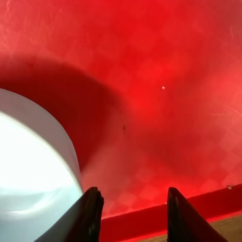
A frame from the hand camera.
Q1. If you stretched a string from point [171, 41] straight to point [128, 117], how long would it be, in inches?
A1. 2.0

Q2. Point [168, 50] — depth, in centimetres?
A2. 11.9

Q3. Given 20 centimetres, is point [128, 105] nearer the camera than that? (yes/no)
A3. yes

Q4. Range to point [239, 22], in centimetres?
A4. 11.4

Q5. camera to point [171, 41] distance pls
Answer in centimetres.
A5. 11.8

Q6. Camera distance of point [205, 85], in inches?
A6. 5.0

